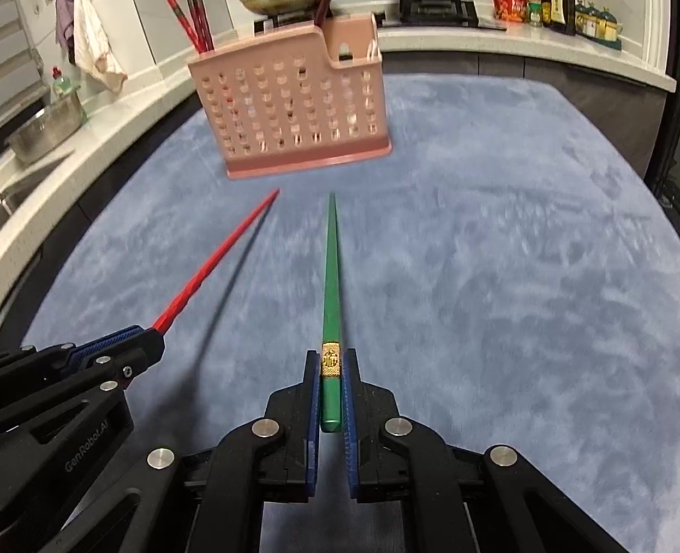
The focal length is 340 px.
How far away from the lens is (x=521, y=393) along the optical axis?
164 millimetres

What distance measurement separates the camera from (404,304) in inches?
8.59

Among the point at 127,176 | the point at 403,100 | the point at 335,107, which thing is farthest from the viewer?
the point at 127,176

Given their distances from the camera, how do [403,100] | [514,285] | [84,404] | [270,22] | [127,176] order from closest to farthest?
[84,404] → [514,285] → [403,100] → [127,176] → [270,22]

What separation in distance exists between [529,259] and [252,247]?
222mm

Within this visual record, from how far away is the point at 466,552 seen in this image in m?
0.039

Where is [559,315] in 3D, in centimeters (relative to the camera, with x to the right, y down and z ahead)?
(14.5, 2.5, 18.9)

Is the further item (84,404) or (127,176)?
(127,176)

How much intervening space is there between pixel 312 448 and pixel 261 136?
1.057 ft

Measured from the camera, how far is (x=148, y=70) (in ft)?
2.275

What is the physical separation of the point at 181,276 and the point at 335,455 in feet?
0.649

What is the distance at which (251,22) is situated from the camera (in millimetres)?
1055

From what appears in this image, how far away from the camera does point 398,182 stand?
306mm

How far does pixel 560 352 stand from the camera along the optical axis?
0.173 metres

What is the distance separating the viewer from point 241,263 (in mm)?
268

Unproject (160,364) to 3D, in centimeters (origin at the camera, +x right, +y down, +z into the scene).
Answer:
(-13.0, 6.4, 21.6)

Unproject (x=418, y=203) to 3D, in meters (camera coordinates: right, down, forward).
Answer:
(0.068, -0.063, 0.282)

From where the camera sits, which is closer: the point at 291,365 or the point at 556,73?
the point at 291,365

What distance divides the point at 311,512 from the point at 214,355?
0.122m

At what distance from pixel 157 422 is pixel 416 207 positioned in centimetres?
26.0

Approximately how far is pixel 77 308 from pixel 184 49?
937mm

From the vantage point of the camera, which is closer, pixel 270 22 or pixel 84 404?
pixel 84 404

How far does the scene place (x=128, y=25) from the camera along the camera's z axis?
0.587 metres
